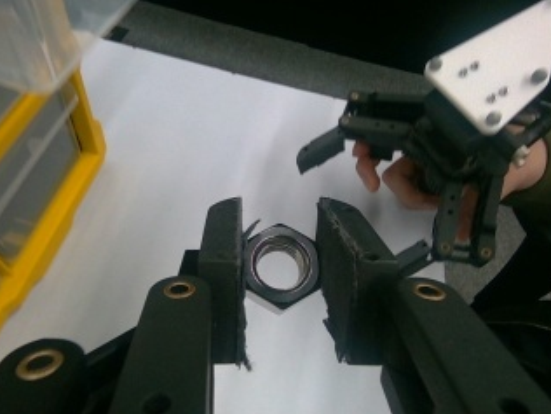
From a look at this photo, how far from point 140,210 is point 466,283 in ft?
3.540

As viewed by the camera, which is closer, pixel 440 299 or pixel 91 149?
pixel 440 299

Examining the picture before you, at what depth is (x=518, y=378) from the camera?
0.052 meters

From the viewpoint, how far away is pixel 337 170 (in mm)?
400

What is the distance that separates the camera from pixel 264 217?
0.352 meters

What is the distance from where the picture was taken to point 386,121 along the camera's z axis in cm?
27.8

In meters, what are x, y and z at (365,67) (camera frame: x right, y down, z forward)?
(0.369, -0.578, 1.595)

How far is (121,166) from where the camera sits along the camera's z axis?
350 millimetres

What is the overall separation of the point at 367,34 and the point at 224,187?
4.020 ft

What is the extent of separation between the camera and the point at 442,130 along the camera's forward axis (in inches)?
9.93

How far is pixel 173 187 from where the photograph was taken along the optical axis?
0.350 m

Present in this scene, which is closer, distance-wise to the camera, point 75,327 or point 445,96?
point 445,96

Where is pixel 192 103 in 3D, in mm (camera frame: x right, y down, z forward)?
(-92, -113, 412)

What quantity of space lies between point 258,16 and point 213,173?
4.053ft

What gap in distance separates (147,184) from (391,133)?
0.708 feet

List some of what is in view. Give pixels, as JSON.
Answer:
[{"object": "hex nut", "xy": [279, 262]}]

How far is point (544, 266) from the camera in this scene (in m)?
0.412
